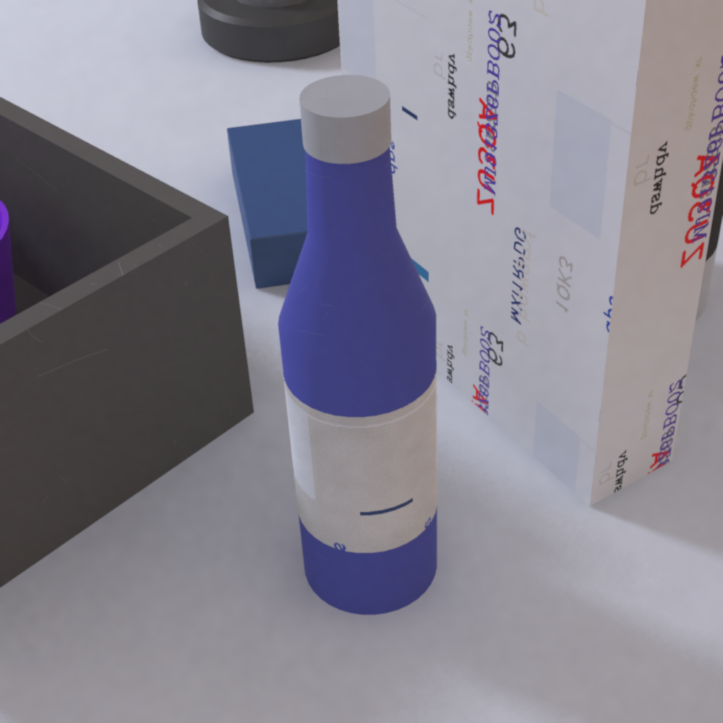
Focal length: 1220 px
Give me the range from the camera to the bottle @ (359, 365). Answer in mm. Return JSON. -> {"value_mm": 438}
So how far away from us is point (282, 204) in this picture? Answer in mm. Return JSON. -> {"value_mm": 718}
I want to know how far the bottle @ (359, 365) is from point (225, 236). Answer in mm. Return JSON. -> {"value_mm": 148}
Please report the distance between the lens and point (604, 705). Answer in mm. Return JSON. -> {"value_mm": 487}
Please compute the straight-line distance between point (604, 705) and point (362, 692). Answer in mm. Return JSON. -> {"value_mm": 97}
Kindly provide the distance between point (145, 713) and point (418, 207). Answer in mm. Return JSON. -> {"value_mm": 268}
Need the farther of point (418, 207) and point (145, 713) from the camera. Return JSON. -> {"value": "point (418, 207)"}
